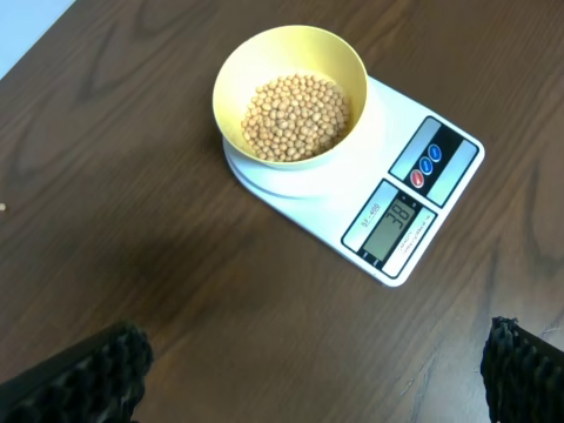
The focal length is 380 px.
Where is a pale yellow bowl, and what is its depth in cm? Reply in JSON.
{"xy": [288, 51], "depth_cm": 31.8}
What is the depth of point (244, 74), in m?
0.32
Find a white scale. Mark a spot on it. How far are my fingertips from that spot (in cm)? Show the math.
Where the fingertips would meet: at (315, 347), depth ≈ 9.5 cm
White scale: at (371, 201), depth ≈ 31.9 cm
Ahead = object depth − fingertip depth = 31.9 − 9.5 = 22.4 cm
Right of the fingertips ≈ 4.5 cm
Down from the fingertips ≈ -4.3 cm
Distance = √(ahead² + right² + down²) = √(22.4² + 4.5² + (-4.3)²) = 23.2 cm
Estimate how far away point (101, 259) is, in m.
0.34
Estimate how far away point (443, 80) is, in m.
0.37
